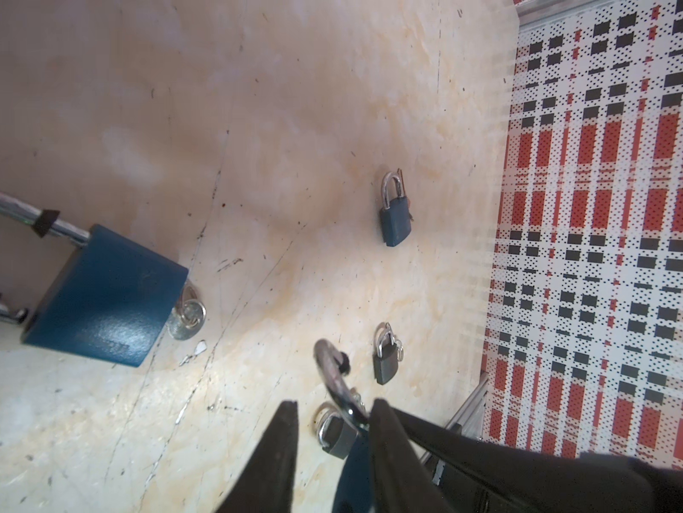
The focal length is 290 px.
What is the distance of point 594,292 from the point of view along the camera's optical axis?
574mm

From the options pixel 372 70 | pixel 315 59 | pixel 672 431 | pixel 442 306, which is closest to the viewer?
pixel 315 59

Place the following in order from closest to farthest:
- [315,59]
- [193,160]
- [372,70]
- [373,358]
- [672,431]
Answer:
[193,160]
[315,59]
[372,70]
[373,358]
[672,431]

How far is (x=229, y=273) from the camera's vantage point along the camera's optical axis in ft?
0.535

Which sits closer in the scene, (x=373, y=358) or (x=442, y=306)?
(x=373, y=358)

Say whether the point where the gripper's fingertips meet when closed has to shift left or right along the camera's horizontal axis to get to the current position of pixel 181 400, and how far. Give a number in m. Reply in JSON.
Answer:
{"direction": "left", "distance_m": 0.081}

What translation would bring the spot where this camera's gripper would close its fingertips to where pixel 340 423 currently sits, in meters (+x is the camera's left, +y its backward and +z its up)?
(-0.003, -0.152, -0.083)

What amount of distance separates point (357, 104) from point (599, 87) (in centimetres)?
59.8

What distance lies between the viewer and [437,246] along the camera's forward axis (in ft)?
1.266

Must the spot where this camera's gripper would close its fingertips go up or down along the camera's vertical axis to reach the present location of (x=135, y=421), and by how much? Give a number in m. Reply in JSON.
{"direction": "down", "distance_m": 0.023}

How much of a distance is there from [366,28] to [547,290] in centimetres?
61.8

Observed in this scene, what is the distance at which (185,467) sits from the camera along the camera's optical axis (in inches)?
6.14

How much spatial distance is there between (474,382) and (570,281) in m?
0.273

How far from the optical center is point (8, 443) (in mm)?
104

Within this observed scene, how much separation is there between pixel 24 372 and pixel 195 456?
9.2 centimetres

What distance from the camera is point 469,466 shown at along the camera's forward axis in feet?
0.322

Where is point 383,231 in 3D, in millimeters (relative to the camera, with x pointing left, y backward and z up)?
(-40, -278, 22)

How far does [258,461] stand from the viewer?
2.65 inches

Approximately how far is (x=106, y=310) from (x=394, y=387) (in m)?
0.299

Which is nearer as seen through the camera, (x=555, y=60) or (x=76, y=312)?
(x=76, y=312)

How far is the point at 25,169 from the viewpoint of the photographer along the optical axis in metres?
0.099

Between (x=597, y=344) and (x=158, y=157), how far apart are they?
0.759m

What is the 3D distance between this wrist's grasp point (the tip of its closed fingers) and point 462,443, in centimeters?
4.7

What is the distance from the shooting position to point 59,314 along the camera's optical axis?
9.9 cm

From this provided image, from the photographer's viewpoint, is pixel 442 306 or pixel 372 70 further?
pixel 442 306

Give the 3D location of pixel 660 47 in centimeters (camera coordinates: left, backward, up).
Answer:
(-54.0, -50.2, 33.3)

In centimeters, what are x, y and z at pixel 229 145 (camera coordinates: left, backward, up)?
(6.1, -15.4, 5.6)
